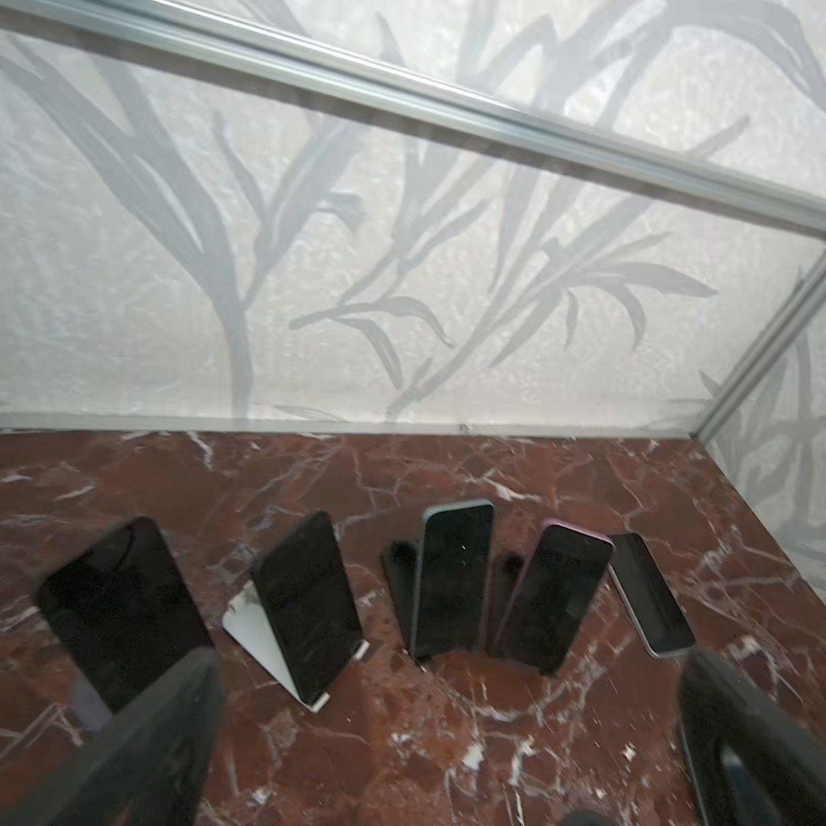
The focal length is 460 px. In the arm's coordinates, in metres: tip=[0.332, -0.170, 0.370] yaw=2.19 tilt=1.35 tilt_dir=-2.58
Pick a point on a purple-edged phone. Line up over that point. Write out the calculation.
Purple-edged phone: pixel (555, 597)
Where the gripper would land: below the picture
Gap right in the picture ≈ 0.177 m
Gap up in the picture ≈ 0.190 m
Picture right, in the arm's axes = (cos(yaw), sin(yaw)) = (cos(2.19), sin(2.19)) = (-0.580, 0.814)
Picture up, in the arm's axes = (-sin(yaw), cos(yaw)) = (-0.814, -0.580)
Move = gap right × picture right + gap up × picture up = 0.177 × (-0.580, 0.814) + 0.190 × (-0.814, -0.580) = (-0.257, 0.034) m
Target = tip + move = (0.332, -0.170) + (-0.257, 0.034) = (0.075, -0.136) m
Distance to move = √((-0.257)² + 0.034²) = 0.259 m
Lined up to begin with (within 0.02 m)? 0.259 ≥ 0.02, so no
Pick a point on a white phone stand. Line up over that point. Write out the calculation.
White phone stand: pixel (252, 628)
Where the gripper would land: below the picture
Gap right in the picture ≈ -0.088 m
Gap up in the picture ≈ 0.168 m
Picture right, in the arm's axes = (cos(yaw), sin(yaw)) = (cos(2.19), sin(2.19)) = (-0.580, 0.814)
Picture up, in the arm's axes = (-sin(yaw), cos(yaw)) = (-0.814, -0.580)
Move = gap right × picture right + gap up × picture up = -0.088 × (-0.580, 0.814) + 0.168 × (-0.814, -0.580) = (-0.086, -0.169) m
Target = tip + move = (0.332, -0.170) + (-0.086, -0.169) = (0.246, -0.339) m
Distance to move = √((-0.086)² + (-0.169)²) = 0.190 m
Lined up to begin with (within 0.02 m)? 0.190 ≥ 0.02, so no
